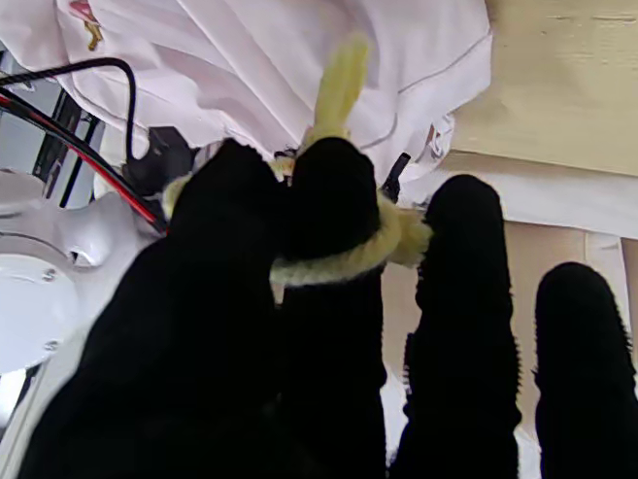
range to the point at (635,119):
38.1 cm
range to the point at (18,217):
27.2 cm
range to the point at (580,159):
51.0 cm
range to the point at (541,138):
49.5 cm
